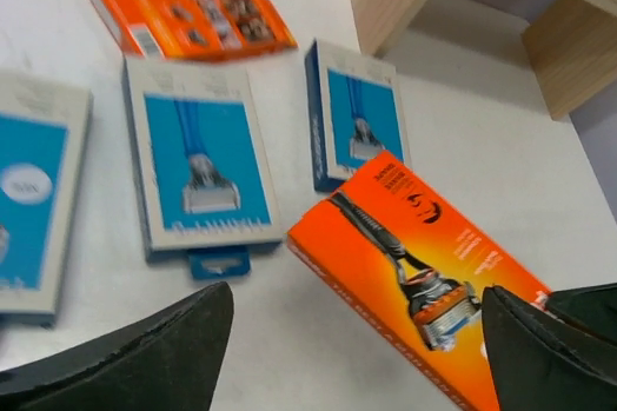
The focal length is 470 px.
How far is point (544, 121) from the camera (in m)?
0.795
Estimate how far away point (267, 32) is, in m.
0.516
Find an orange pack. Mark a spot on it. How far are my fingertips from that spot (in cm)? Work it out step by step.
Where the fingertips would meet: pixel (358, 293), depth: about 14.9 cm
Orange pack: pixel (385, 240), depth: about 29.2 cm
Forward = object depth - fingertip depth = 29.2 - 14.9 = 14.3 cm
Right of the fingertips: about 1.2 cm
Down from the fingertips: about -1.6 cm
Straight-line distance = sqrt(forward^2 + right^2 + down^2) = sqrt(14.3^2 + 1.2^2 + (-1.6)^2) = 14.4 cm
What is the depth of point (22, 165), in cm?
33.1
